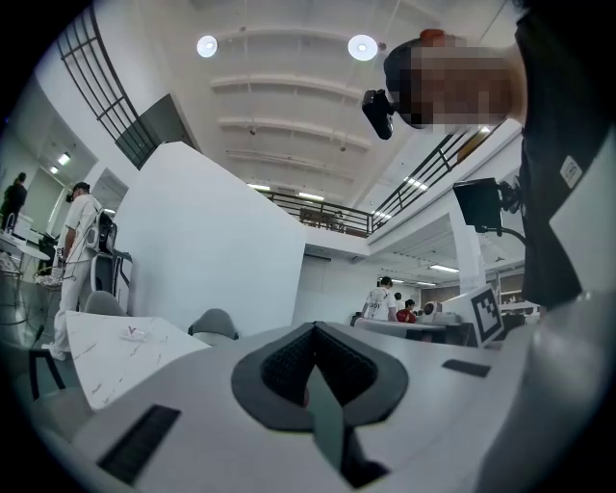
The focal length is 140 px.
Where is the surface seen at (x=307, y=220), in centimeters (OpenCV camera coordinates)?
(-6.0, -74.2, 374.2)

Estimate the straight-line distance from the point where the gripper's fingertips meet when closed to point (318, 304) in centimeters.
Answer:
422.5

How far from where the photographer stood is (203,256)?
5.233 feet

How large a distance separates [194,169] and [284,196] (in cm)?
219.4

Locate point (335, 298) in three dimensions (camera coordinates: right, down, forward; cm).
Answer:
(75.9, 147.6, 414.2)

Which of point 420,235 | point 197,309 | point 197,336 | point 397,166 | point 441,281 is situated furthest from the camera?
point 441,281

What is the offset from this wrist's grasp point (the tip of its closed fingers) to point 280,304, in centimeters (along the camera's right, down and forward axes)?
(-35.0, 60.7, 150.6)

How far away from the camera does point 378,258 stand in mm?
3965

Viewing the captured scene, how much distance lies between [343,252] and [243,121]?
5124 mm

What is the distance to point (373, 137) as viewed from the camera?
11.980 ft

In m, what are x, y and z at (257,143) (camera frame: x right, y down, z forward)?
(-1.894, -3.787, 4.420)

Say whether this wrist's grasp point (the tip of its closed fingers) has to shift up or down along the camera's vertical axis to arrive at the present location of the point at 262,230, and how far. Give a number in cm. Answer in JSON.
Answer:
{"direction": "up", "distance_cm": 28.3}

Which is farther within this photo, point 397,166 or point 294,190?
point 294,190

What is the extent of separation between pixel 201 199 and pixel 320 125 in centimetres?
408.8

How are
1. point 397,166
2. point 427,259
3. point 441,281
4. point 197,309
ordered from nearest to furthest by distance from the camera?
point 197,309
point 427,259
point 397,166
point 441,281

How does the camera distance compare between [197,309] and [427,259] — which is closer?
[197,309]

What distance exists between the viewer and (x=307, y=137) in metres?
4.05

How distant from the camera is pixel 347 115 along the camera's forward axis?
318.7cm

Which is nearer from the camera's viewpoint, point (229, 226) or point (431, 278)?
point (229, 226)

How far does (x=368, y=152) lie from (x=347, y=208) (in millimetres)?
2398

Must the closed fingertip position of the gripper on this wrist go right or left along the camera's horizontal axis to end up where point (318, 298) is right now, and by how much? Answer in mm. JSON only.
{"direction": "right", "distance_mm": 232}

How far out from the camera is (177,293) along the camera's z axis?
1.41m

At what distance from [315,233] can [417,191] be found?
2.54 meters

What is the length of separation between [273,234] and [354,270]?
10.972 feet

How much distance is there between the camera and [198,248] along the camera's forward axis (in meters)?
1.61

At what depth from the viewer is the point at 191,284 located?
1.47m

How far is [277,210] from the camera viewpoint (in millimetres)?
1928
